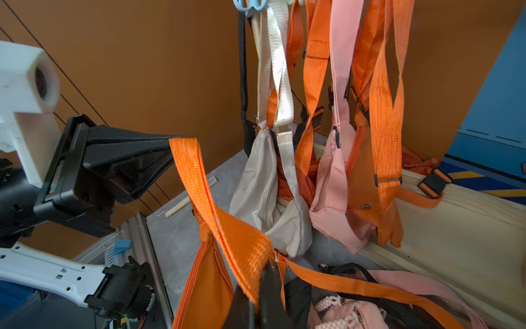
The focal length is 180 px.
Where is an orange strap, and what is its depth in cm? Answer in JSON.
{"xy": [318, 51], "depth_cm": 29.3}
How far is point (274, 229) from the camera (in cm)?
39.5
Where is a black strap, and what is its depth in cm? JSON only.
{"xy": [249, 126], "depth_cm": 51.6}
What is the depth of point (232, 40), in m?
0.658
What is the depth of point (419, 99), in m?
0.462
